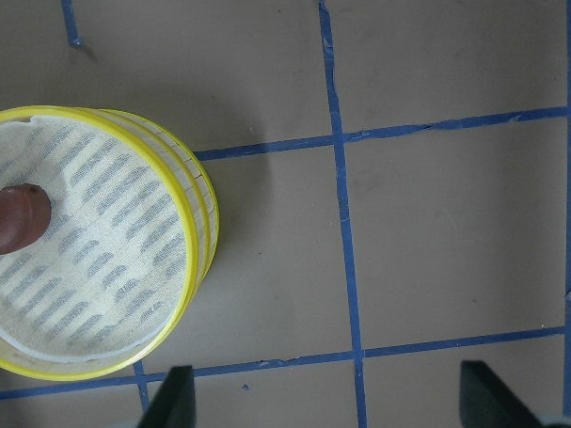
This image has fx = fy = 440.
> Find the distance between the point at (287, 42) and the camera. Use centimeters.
42.1 centimeters
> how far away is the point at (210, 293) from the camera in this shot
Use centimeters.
47.1 centimeters
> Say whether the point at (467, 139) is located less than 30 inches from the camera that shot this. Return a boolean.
True
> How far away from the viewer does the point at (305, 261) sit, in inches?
18.3 inches
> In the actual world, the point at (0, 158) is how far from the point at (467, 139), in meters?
0.420 meters
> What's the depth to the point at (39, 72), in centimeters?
42.9 centimeters
